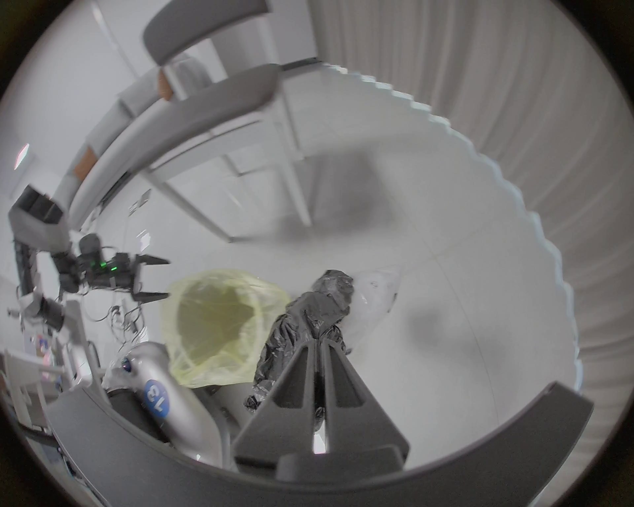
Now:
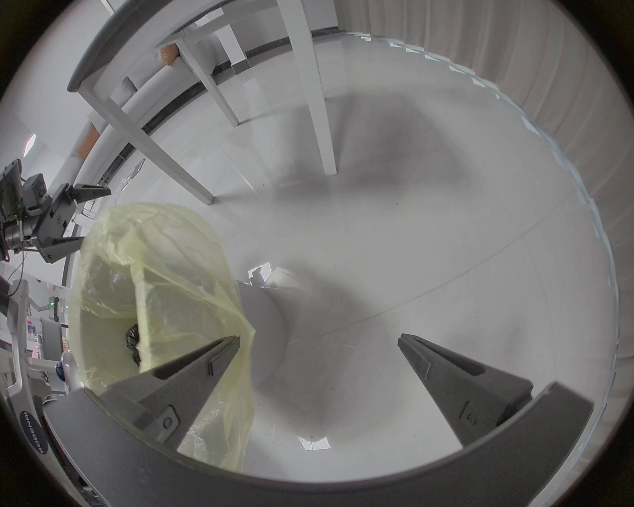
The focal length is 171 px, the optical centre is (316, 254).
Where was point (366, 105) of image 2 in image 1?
[333, 165]
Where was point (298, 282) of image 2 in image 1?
[293, 291]
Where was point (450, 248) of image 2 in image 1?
[377, 268]
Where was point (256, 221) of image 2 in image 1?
[265, 256]
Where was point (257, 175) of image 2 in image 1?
[261, 223]
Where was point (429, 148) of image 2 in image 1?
[372, 201]
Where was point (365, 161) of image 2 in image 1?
[329, 215]
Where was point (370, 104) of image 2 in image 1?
[336, 164]
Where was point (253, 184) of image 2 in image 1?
[260, 230]
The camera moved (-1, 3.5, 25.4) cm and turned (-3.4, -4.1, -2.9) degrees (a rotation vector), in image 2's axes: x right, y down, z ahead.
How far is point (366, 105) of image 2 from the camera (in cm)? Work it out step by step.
Same point in image 1: (333, 165)
Lens distortion: too large to triangulate
Depth ≈ 41.3 cm
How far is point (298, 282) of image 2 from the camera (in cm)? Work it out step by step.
Same point in image 1: (293, 291)
Lens distortion: small
Without the rotation = (293, 291) rotated by (3.4, 4.1, 2.9) degrees = (304, 279)
Disparity in x = 304 − 298 = 6 px, too small to triangulate
Depth ≈ 29.6 cm
